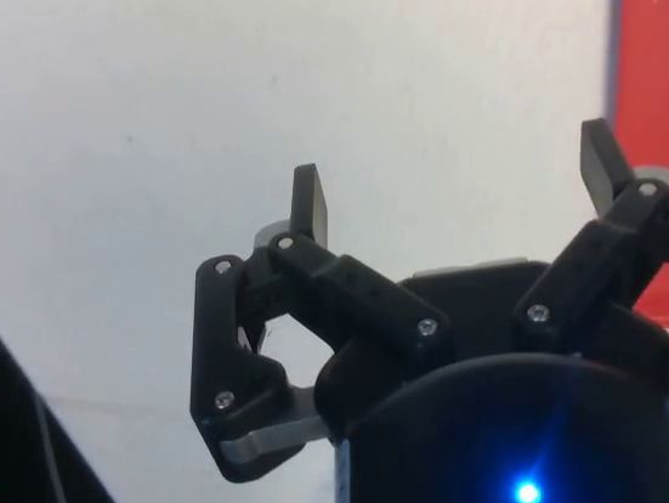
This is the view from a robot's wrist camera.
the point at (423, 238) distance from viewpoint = 609 millimeters
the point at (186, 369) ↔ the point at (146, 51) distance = 323 millimeters
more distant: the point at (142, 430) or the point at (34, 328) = the point at (142, 430)
